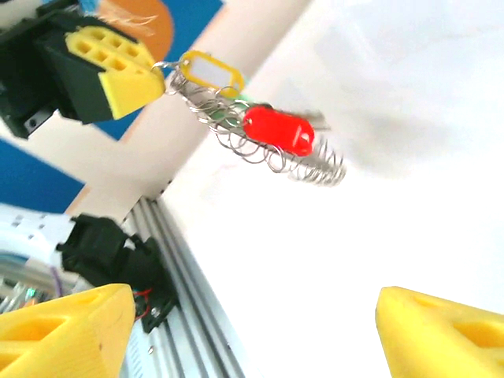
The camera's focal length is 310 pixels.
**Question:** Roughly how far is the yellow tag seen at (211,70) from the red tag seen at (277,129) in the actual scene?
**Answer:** About 63.6 cm.

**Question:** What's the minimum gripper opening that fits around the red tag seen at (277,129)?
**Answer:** About 2.3 cm.

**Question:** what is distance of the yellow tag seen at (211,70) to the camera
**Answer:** About 77.3 cm.

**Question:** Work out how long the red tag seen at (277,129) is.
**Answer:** About 4.9 cm.

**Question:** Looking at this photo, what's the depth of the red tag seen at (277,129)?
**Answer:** About 20.3 cm.

